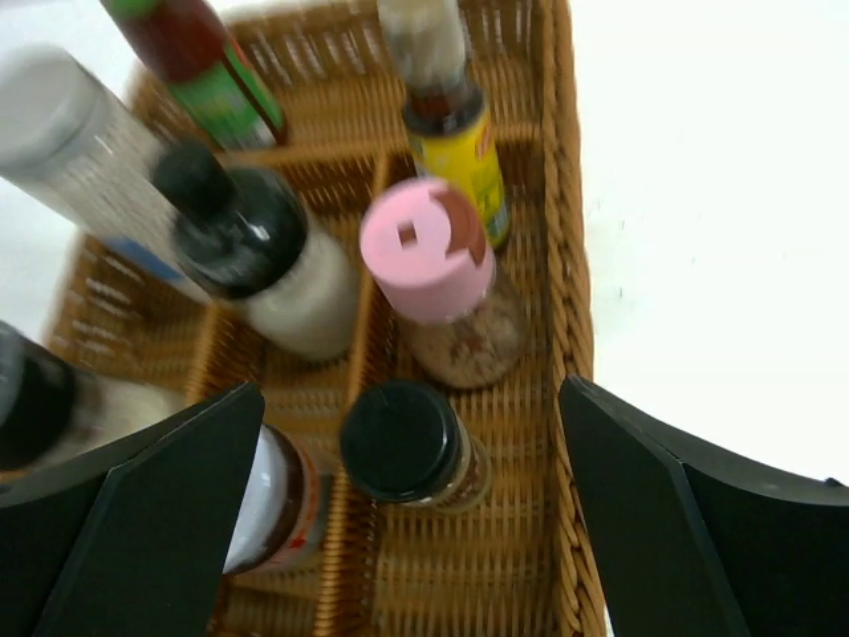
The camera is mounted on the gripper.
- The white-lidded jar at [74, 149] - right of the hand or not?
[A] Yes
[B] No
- [B] No
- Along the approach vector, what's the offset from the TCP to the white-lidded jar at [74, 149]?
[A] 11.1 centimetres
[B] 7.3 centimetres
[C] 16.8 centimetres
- [A] 11.1 centimetres
